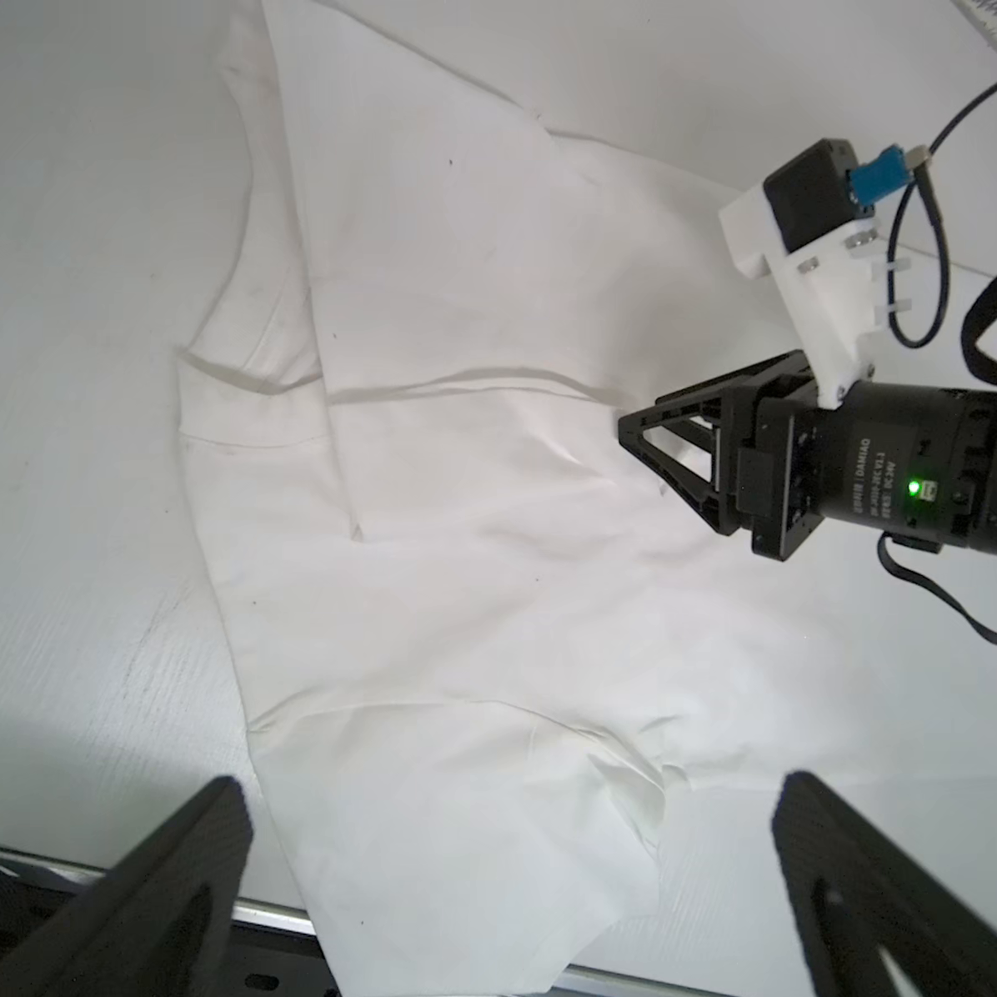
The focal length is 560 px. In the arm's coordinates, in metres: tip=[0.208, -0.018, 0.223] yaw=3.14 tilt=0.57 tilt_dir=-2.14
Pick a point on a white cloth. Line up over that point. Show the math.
White cloth: pixel (509, 648)
Going straight down, the gripper lands at: (384, 591)
Offset right in the image ≈ 0.070 m
Offset up in the image ≈ -0.035 m
Image right, in the arm's axes = (cos(yaw), sin(yaw)) = (cos(3.14), sin(3.14)) = (-1.000, 0.002)
Image up, in the arm's axes = (-sin(yaw), cos(yaw)) = (-0.002, -1.000)
Move = offset right * image right + offset up * image up = 0.070 * (-1.000, 0.002) + (-0.035) * (-0.002, -1.000) = (-0.070, 0.035) m
Goal = tip + move = (0.208, -0.018) + (-0.070, 0.035) = (0.138, 0.017) m
Length of the move = sqrt((-0.070)^2 + 0.035^2) = 0.078 m
Lined up before moving (within 0.02 m)? 0.078 >= 0.02, so no
